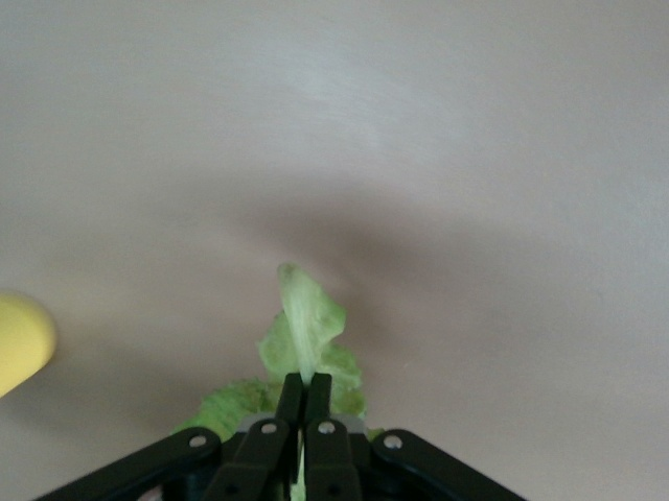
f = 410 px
- At what distance from the camera does the surface at [26, 410] appear?
A: 0.076 m
B: 0.149 m
C: 0.295 m
D: 0.583 m
- C: 0.295 m
- Quick one: depth of the surface at [414, 20]?
A: 0.117 m
B: 0.226 m
- B: 0.226 m
- depth from camera for the surface at [248, 267]
A: 0.262 m
B: 0.515 m
C: 1.010 m
- A: 0.262 m
- Between the surface at [273, 338] and the surface at [625, 483], what's closest to the camera?
A: the surface at [273, 338]
B: the surface at [625, 483]
- A: the surface at [273, 338]
- How far is the surface at [585, 229] from me, looking through this camera?
A: 0.247 m
B: 0.405 m
- A: 0.247 m
